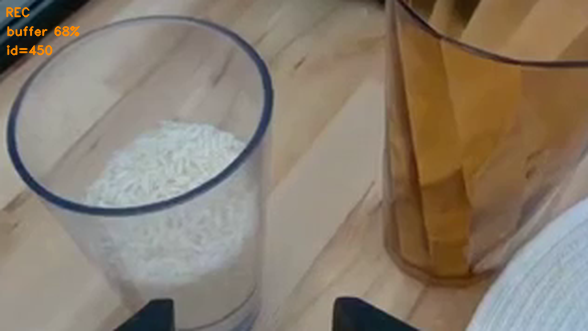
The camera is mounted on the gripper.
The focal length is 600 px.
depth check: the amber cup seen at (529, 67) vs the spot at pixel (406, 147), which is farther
The spot at pixel (406, 147)
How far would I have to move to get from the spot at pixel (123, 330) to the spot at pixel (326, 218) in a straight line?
0.259 meters
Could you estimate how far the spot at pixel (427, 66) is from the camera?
0.205 meters
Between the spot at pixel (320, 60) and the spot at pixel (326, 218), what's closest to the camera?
The spot at pixel (326, 218)
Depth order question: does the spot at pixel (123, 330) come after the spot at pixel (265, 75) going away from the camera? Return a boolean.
False
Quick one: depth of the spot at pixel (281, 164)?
0.366 meters
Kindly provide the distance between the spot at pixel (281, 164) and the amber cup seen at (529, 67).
0.197 meters
